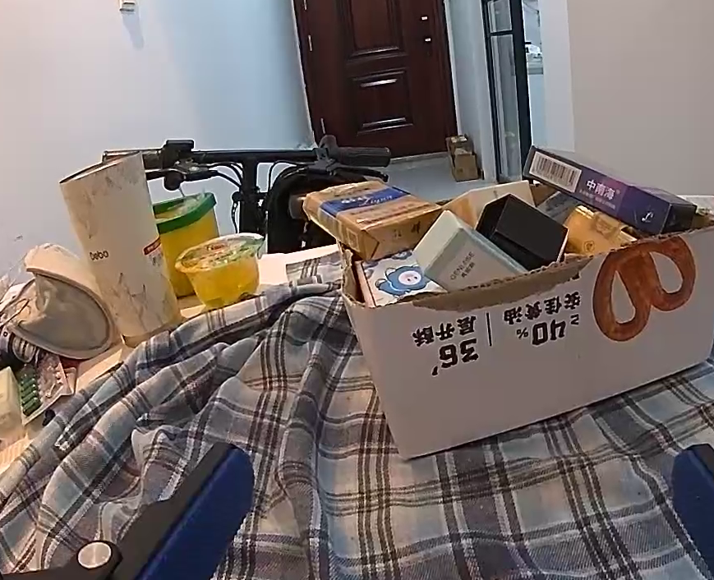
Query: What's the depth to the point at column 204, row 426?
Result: 28.2 cm
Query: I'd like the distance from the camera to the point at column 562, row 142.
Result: 158.5 cm
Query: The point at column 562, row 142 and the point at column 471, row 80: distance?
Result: 198.4 cm
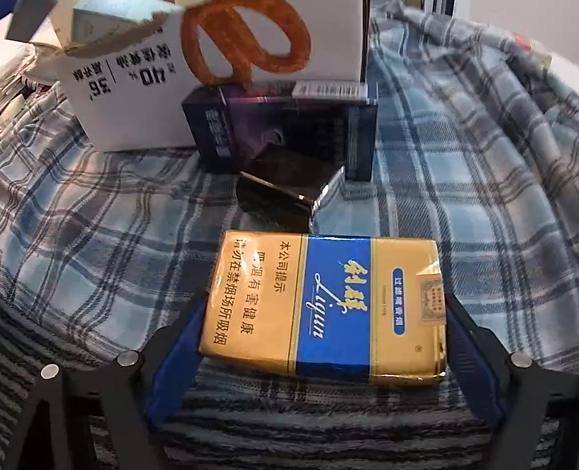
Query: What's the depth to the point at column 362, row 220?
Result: 14.7 cm
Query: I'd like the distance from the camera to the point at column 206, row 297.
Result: 11.1 cm
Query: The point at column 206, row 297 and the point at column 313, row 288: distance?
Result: 4.0 cm
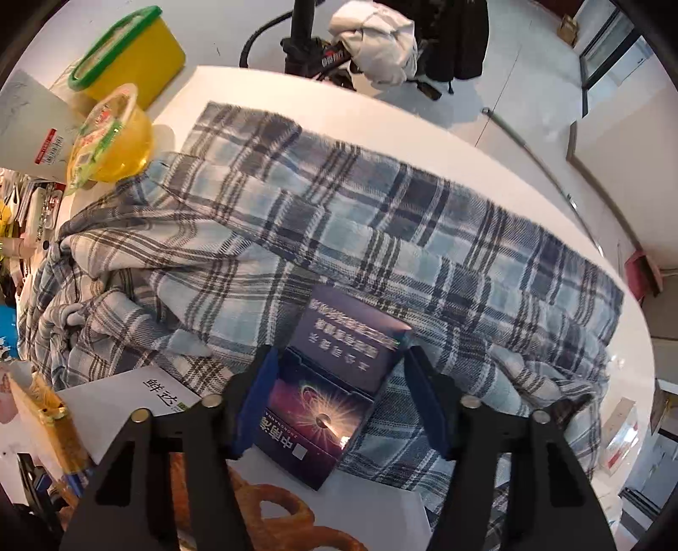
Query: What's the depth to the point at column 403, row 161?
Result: 13.8 cm
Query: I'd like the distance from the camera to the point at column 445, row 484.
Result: 12.3 cm
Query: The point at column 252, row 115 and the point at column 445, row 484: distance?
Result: 28.1 cm
